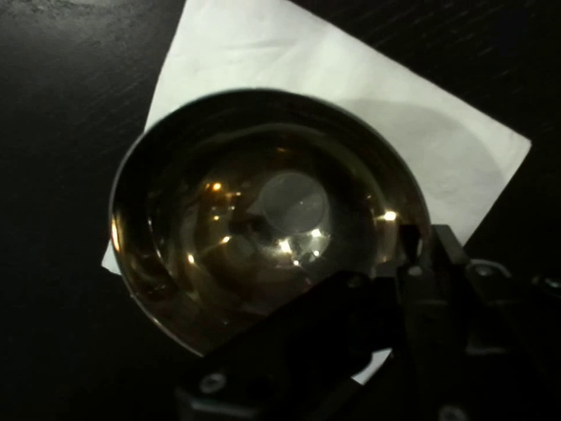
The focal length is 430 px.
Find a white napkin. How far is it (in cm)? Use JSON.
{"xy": [450, 152], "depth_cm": 20.3}
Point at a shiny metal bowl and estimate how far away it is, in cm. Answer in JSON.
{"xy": [241, 234], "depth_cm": 19.2}
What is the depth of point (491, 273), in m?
0.130
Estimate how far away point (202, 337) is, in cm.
16.9
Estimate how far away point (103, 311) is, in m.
0.253
